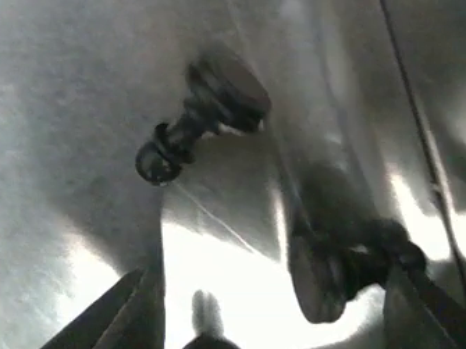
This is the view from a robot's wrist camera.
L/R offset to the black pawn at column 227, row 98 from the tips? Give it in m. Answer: left by 0.008 meters
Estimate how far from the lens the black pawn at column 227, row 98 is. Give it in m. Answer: 0.094 meters
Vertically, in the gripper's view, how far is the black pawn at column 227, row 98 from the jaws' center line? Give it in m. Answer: up by 0.033 meters
